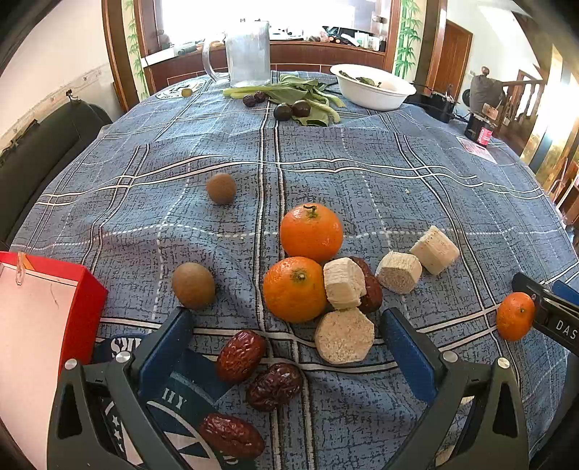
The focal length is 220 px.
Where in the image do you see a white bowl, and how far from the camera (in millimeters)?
(372, 90), 251 millimeters

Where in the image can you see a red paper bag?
(83,300)

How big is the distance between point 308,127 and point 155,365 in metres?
0.245

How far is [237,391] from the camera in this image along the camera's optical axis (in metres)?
0.088

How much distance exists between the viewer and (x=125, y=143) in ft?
0.785

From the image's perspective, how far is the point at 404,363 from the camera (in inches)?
2.99

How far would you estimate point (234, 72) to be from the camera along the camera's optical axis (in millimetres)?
301

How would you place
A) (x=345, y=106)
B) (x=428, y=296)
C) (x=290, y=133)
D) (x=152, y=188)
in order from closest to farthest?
(x=428, y=296)
(x=152, y=188)
(x=290, y=133)
(x=345, y=106)

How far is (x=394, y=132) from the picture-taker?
0.742ft

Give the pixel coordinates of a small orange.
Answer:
(515, 316)

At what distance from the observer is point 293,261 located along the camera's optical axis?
102 millimetres

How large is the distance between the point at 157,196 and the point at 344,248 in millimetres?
157

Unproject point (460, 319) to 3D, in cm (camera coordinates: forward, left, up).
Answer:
(10.5, -11.0, -4.7)

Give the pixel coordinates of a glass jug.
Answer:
[248, 50]

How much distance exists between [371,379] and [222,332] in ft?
0.259

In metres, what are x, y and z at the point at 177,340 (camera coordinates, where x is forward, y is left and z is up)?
(0.087, 0.050, -0.043)

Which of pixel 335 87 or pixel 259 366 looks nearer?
pixel 259 366

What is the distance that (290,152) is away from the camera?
0.659 feet

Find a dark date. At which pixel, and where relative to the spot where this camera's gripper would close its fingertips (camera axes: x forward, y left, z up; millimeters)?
(370, 287), offset (-25, -42, 13)

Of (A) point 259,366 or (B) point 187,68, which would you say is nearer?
(A) point 259,366

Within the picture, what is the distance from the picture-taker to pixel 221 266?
11.9 centimetres

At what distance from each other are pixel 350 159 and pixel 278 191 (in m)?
0.085
